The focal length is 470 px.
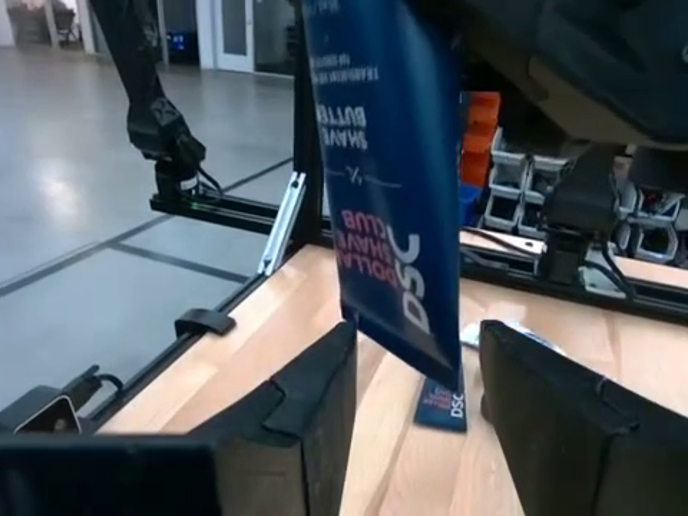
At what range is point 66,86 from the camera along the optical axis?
209.82 inches

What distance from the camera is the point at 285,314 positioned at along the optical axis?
534 mm

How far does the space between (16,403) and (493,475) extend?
35.0 cm

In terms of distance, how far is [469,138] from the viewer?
2681 millimetres

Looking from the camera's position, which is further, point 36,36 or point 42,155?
point 36,36

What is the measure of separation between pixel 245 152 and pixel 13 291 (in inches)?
82.38

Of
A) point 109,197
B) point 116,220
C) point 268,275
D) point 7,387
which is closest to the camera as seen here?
point 268,275

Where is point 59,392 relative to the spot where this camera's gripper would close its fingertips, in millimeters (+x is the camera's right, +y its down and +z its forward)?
(-222, 77, 236)

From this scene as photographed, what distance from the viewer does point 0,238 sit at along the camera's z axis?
2.51m

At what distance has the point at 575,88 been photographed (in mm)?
90

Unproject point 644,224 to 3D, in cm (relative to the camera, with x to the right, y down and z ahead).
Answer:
(135.8, -15.3, 200.9)

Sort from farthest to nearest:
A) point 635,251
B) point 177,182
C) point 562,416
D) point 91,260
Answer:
point 91,260 > point 635,251 > point 177,182 > point 562,416

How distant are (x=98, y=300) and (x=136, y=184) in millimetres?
1485

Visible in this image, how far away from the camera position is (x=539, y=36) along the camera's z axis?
0.273ft

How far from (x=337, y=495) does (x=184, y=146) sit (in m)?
0.72

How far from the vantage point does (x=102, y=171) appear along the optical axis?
350.9cm

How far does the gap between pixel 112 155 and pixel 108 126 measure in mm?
923

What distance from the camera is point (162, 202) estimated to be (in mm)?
777

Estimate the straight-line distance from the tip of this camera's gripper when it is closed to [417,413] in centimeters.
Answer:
31.7

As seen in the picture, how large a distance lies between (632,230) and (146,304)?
7.382 feet

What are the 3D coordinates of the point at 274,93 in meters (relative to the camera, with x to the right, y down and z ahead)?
(-0.793, -1.892, 5.419)

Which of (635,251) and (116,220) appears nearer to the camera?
(635,251)

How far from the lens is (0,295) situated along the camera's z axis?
2.05m

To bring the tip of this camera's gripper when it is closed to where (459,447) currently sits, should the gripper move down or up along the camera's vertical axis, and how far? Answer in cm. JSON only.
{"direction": "down", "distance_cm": 13.6}

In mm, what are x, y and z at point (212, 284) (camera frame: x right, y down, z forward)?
(-618, 126, 2245)

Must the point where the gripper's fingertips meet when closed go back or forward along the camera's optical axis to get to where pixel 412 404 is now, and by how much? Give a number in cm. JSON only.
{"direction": "forward", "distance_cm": 30.8}

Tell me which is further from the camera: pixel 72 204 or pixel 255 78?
pixel 255 78
